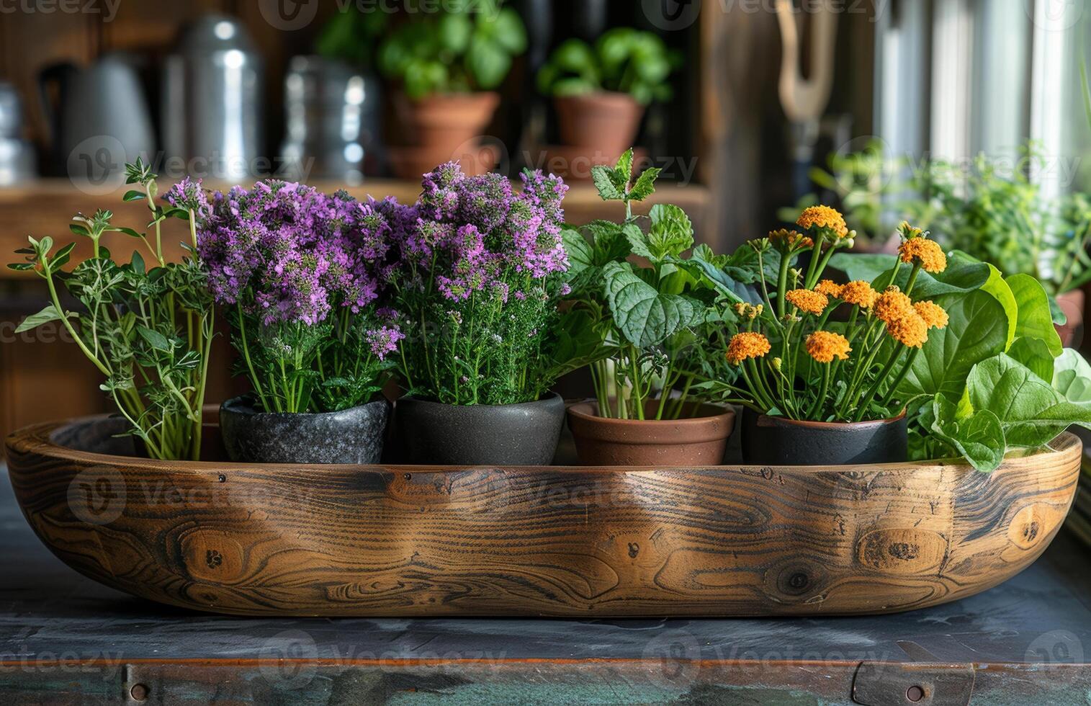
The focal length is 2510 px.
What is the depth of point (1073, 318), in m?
2.044
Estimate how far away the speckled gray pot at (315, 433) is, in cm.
171.2
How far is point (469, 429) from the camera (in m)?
1.719
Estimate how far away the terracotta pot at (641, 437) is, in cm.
172.2
